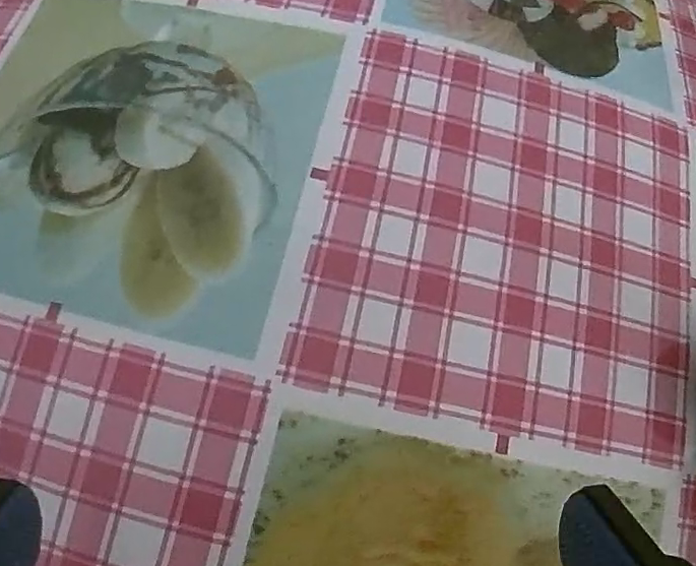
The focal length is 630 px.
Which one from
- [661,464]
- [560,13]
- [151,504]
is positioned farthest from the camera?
[560,13]

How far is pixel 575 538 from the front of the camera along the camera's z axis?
0.100 m

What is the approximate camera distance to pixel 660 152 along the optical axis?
0.651ft

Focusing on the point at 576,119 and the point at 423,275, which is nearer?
the point at 423,275

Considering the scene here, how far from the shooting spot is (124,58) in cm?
18.6

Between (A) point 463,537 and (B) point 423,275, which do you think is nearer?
(A) point 463,537

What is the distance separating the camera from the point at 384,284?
0.169m

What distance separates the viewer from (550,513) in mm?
151

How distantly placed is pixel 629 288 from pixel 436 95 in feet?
0.282

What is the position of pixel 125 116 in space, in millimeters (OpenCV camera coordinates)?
(-67, -52, 178)

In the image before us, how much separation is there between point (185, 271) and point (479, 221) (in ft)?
0.278

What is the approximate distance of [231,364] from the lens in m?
0.154

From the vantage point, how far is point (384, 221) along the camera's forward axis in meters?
0.176

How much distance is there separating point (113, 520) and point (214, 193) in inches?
3.64

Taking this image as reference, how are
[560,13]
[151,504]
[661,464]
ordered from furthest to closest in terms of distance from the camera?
[560,13] > [661,464] > [151,504]

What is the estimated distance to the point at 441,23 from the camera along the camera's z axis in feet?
0.674

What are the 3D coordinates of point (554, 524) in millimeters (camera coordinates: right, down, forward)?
(55, 63, 150)

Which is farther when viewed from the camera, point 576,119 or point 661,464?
point 576,119

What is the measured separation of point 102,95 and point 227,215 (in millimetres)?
61

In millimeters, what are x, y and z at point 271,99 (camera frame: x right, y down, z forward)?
(-23, -57, 186)

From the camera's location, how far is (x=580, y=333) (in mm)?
171

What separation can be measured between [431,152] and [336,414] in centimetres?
8.4

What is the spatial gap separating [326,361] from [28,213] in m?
0.095
